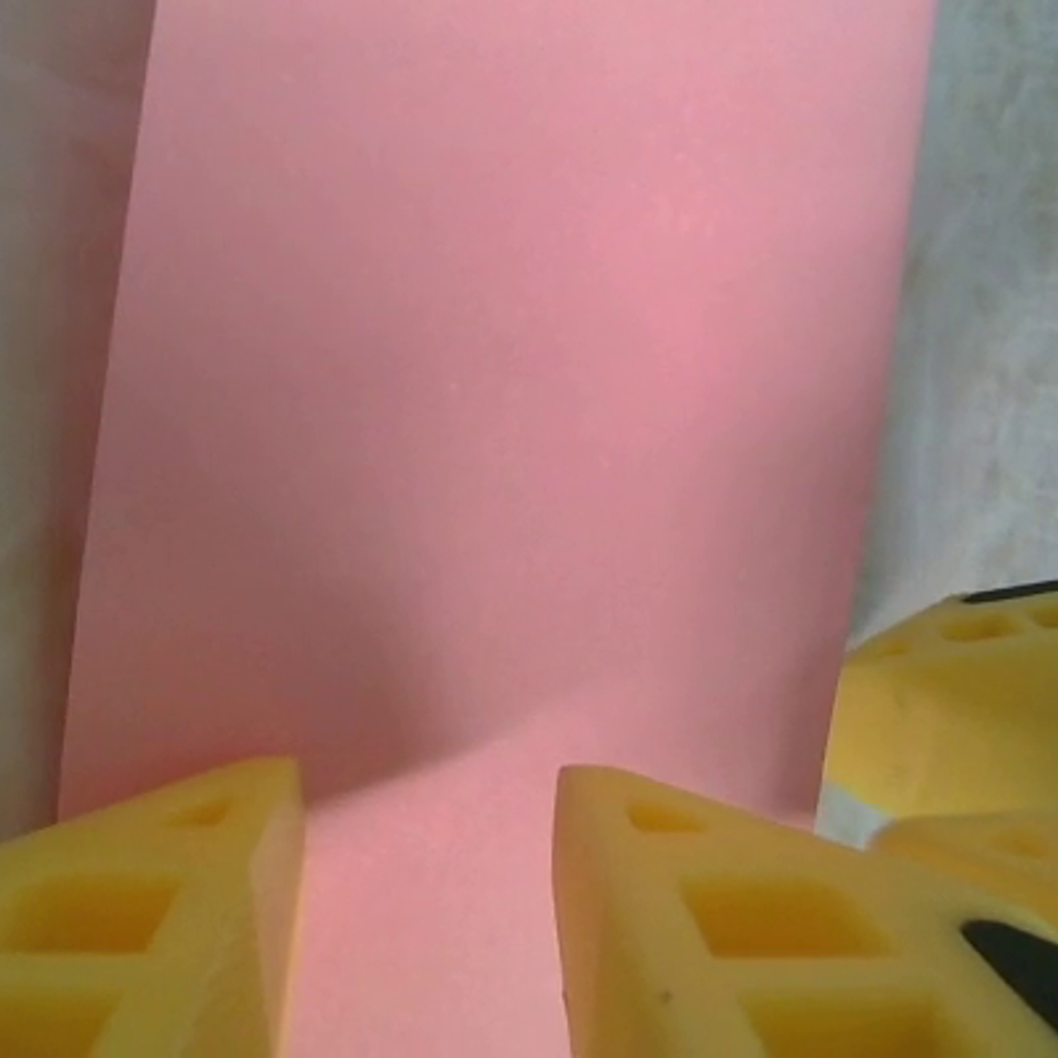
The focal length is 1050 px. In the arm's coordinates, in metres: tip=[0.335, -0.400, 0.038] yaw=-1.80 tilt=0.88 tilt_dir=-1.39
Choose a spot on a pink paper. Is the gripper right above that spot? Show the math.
Pink paper: at (536, 88)
Going straight down, the gripper lands at: (372, 783)
Offset right in the image ~ 0.019 m
Offset up in the image ~ 0.065 m
Image right, in the arm's axes = (cos(yaw), sin(yaw)) = (cos(-1.80), sin(-1.80)) = (-0.227, -0.974)
Image up, in the arm's axes = (-sin(yaw), cos(yaw)) = (0.974, -0.227)
Move = offset right * image right + offset up * image up = 0.019 * (-0.227, -0.974) + 0.065 * (0.974, -0.227) = (0.059, -0.033) m
Target = tip + move = (0.335, -0.400) + (0.059, -0.033) = (0.394, -0.433) m
Distance to move = sqrt(0.059**2 + (-0.033)**2) = 0.068 m
Lined up (within 0.02 m)? 0.068 >= 0.02, so no
